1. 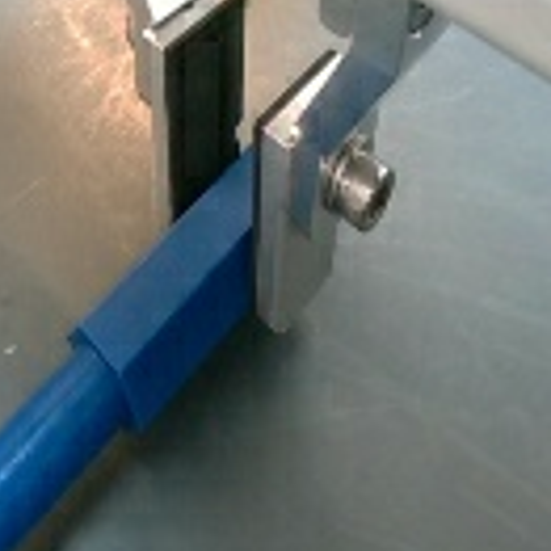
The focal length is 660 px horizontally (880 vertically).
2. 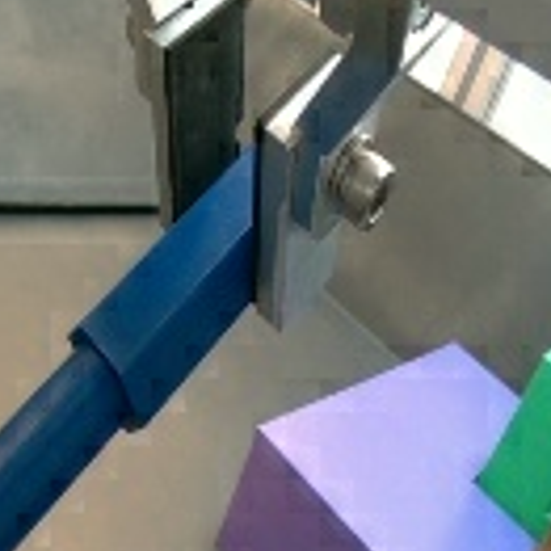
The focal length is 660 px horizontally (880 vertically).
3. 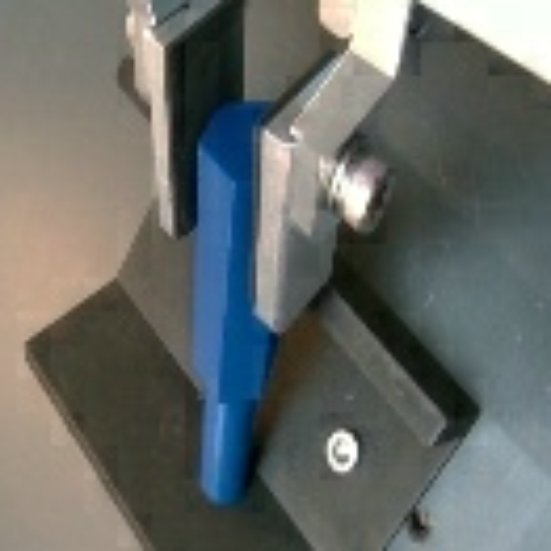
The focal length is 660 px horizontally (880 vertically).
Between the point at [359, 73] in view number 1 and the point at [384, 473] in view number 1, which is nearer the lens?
point at [359, 73] in view number 1
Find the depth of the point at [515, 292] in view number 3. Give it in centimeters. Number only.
19.1
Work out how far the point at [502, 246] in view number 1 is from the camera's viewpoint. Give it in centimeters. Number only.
17.6
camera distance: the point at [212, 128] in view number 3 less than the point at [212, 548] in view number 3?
Yes
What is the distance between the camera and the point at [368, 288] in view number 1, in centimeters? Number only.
16.6
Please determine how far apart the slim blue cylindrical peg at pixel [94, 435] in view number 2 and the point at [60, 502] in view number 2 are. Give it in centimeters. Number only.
15.8
